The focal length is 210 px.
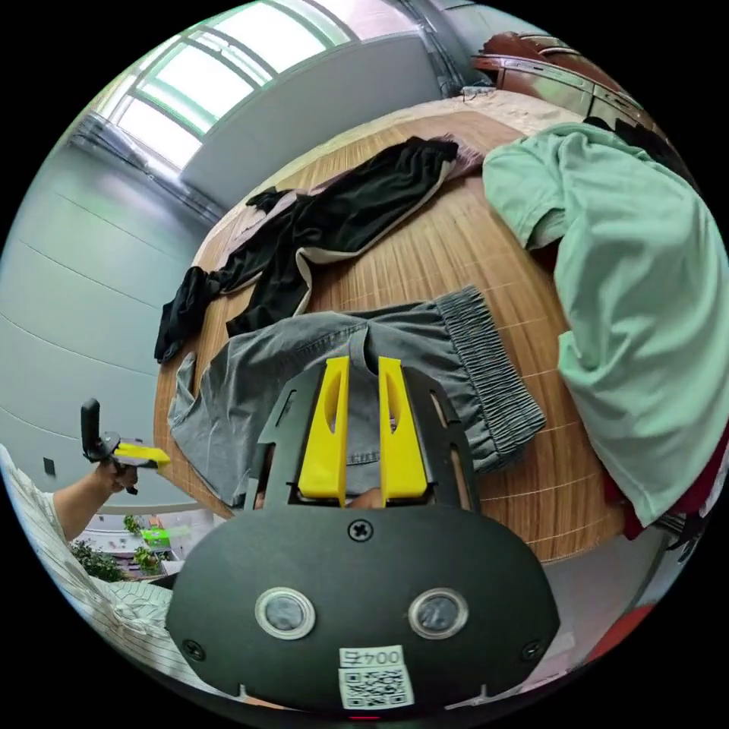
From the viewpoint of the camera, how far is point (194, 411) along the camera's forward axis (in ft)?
1.893

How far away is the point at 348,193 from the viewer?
45.3cm

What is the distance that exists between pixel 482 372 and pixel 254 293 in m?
0.593

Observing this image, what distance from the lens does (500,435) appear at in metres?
0.222

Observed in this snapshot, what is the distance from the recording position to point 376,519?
48 millimetres

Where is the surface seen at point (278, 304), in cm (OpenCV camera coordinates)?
(-20.8, -16.1, 49.0)

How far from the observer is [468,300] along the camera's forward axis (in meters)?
0.283

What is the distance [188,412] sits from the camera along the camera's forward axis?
586 mm

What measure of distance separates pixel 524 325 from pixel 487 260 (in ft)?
0.437

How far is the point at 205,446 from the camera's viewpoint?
0.509m

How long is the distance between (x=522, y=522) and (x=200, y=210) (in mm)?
3210

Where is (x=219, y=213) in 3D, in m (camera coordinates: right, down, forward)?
(-1.658, -1.814, 1.720)

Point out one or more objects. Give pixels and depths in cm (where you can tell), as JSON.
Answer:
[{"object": "gray pants", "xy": [304, 357]}, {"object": "ribbed waistband", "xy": [493, 380], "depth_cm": 24.7}]

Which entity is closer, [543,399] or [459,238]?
[543,399]

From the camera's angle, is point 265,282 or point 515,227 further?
point 265,282

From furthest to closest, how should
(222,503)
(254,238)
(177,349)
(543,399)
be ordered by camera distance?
(177,349)
(254,238)
(222,503)
(543,399)

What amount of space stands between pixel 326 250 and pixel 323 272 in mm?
61

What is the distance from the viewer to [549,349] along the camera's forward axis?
0.761 ft
